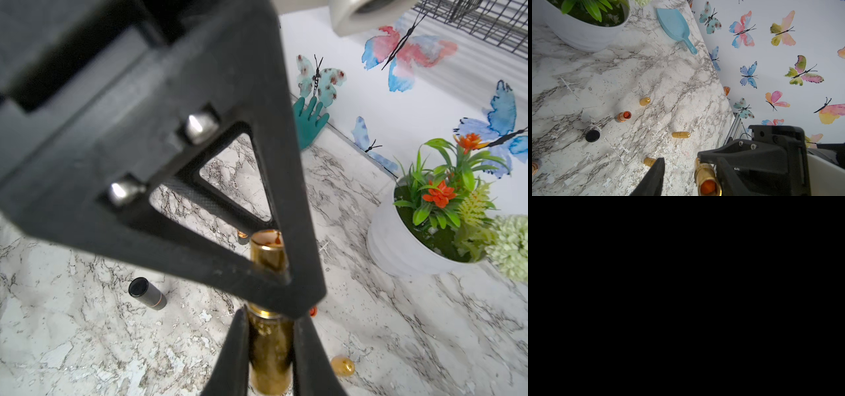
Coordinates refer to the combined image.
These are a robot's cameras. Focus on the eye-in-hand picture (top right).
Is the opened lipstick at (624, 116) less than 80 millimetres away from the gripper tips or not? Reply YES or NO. NO
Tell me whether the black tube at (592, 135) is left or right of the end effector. The answer is left.
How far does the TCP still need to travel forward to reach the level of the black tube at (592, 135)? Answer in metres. Looks like 0.084 metres.
